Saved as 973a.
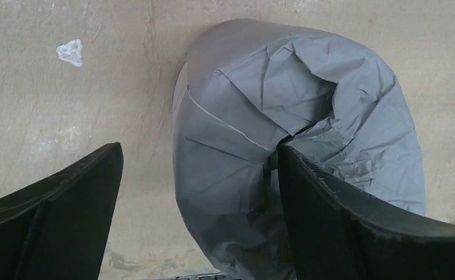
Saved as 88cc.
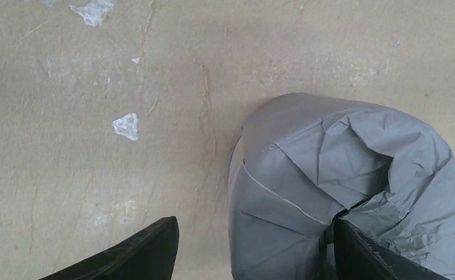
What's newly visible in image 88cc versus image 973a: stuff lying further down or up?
Up
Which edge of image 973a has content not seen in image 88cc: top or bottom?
Bottom
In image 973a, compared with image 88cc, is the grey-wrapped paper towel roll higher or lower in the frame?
Higher
